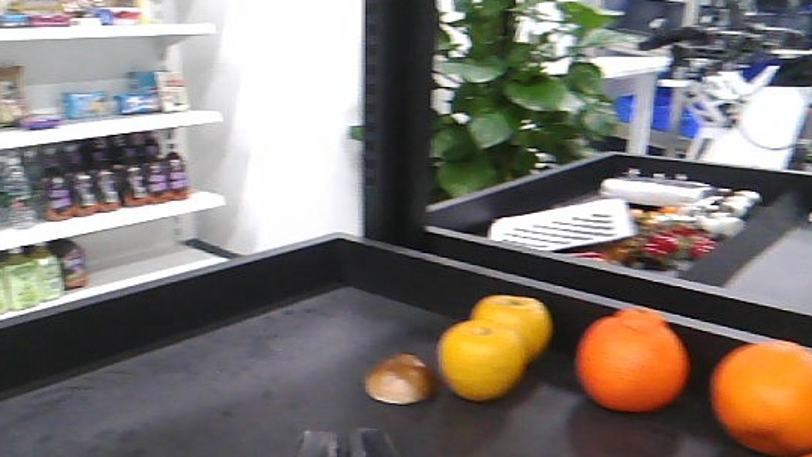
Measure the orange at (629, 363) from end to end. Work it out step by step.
Actual size ~ 9.9 cm
Edges: (583, 387), (679, 338)
Size in pixels = sqrt((679 - 583)**2 + (387 - 338)**2) = 108 px
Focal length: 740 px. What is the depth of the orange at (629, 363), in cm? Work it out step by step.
Depth = focal length * actual size / size in pixels = 740 * 9.9 / 108 = 67.8 cm
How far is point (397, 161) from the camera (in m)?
1.02
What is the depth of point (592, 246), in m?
1.11
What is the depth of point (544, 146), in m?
2.47
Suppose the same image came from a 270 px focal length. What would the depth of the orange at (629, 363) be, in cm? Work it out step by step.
Depth = focal length * actual size / size in pixels = 270 * 9.9 / 108 = 24.8 cm
